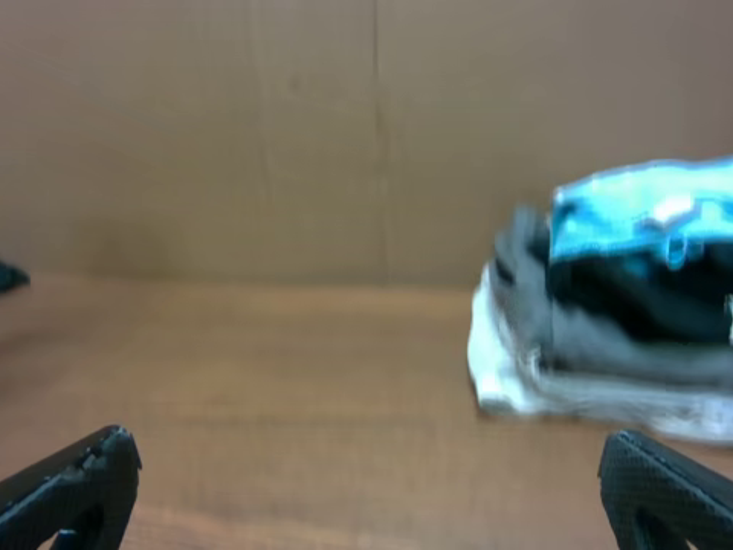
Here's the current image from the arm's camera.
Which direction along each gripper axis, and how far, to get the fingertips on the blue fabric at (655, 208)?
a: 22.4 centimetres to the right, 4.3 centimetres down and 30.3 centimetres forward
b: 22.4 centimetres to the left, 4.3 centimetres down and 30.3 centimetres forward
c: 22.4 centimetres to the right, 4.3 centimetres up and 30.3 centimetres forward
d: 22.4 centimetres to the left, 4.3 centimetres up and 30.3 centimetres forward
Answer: a
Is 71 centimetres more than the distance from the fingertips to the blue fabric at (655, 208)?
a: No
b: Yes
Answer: b
